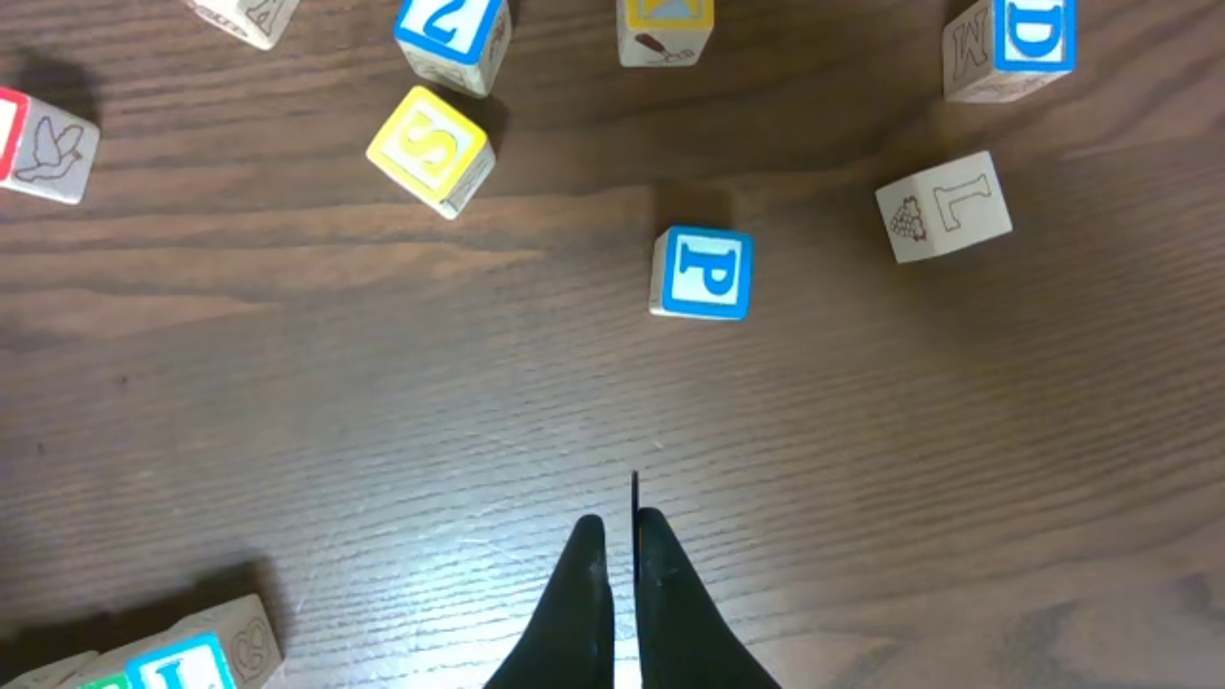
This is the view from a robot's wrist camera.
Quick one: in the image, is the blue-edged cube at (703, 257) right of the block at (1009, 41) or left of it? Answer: Left.
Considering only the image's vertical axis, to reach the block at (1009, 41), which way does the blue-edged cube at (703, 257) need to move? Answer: Up.
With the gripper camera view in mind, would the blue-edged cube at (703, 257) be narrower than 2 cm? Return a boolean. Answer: False
